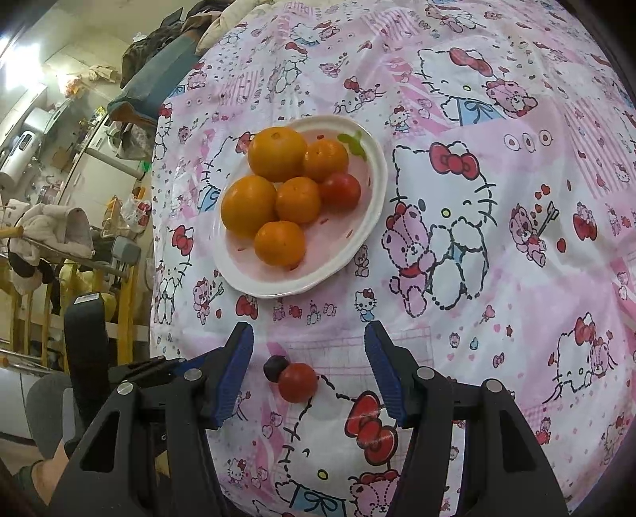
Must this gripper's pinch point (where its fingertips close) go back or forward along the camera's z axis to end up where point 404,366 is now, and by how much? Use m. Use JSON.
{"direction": "back", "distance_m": 0.050}

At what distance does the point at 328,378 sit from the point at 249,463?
4.54 inches

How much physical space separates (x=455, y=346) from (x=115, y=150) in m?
2.936

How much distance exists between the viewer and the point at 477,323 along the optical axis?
0.422ft

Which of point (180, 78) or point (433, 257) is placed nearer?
point (433, 257)

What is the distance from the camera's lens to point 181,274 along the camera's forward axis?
0.278 meters

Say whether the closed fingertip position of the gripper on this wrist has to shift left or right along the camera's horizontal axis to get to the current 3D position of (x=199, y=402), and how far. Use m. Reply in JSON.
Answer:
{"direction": "left", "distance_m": 0.037}

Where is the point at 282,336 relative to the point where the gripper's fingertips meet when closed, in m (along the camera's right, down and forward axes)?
(-0.023, 0.026, 0.078)

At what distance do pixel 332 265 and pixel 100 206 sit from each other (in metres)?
2.596

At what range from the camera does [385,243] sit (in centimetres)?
17.5

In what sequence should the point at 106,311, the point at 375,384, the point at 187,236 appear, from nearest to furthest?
the point at 375,384, the point at 187,236, the point at 106,311

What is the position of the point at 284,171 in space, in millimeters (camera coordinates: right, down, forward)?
(-23, -90, 226)

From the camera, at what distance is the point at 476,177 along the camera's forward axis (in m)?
0.146

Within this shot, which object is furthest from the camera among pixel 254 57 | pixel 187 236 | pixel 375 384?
pixel 254 57

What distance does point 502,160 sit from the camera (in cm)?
13.5

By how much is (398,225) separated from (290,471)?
20.9 centimetres

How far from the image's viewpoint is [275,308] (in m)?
0.218

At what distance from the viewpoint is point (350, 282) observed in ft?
0.606

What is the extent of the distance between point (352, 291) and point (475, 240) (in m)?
0.098

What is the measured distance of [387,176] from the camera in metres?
0.170

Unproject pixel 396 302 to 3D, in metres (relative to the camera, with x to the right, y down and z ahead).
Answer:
(0.063, 0.027, 0.164)

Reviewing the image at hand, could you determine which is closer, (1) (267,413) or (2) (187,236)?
(1) (267,413)

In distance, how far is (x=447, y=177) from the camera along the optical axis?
0.161 m

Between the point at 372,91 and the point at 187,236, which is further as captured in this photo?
the point at 187,236

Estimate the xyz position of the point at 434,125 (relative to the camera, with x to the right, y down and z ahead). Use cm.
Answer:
(11.3, -12.4, 17.2)

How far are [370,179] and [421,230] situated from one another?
61 millimetres

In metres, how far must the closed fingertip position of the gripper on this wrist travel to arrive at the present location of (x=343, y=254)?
0.068
